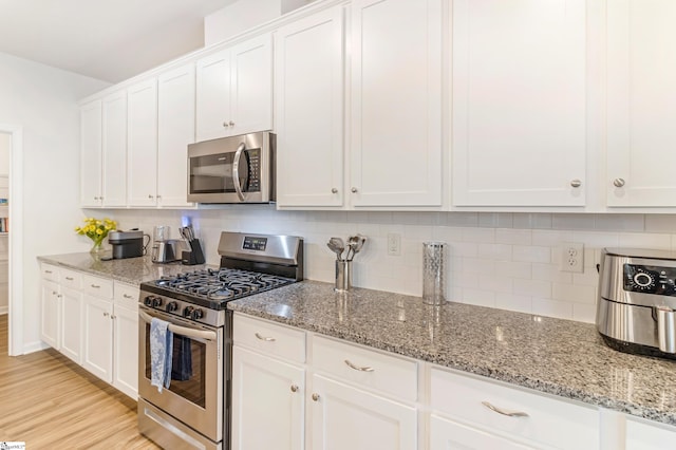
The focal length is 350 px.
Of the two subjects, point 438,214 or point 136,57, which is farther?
point 136,57

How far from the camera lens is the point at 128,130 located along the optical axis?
2.99 m

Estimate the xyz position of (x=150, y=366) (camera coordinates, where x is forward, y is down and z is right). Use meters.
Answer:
(2.03, 0.83, -1.10)

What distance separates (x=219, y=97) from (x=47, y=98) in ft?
7.80

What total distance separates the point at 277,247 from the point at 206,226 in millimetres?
937

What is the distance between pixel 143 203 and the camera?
9.52ft

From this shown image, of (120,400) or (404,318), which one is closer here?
(404,318)

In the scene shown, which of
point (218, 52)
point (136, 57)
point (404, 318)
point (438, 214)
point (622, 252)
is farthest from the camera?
point (136, 57)

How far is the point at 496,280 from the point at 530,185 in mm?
535

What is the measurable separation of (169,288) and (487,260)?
167cm

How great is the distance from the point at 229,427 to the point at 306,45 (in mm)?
1981

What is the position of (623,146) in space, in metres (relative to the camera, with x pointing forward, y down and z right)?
(1.11, -0.25, 0.92)

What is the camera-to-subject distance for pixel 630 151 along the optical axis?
1106mm

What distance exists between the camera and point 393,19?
1557mm

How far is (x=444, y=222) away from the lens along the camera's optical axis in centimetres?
176

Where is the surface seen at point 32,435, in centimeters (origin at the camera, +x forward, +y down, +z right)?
(211, 128, -186)

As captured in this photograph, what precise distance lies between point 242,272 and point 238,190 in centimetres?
67

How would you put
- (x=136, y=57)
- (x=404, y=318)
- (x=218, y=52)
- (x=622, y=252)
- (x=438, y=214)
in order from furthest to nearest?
(x=136, y=57)
(x=218, y=52)
(x=438, y=214)
(x=404, y=318)
(x=622, y=252)

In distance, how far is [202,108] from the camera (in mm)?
2385

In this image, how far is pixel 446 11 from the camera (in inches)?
56.1

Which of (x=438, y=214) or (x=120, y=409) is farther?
(x=120, y=409)

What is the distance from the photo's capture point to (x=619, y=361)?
1.04m

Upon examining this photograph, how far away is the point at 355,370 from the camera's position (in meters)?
1.29
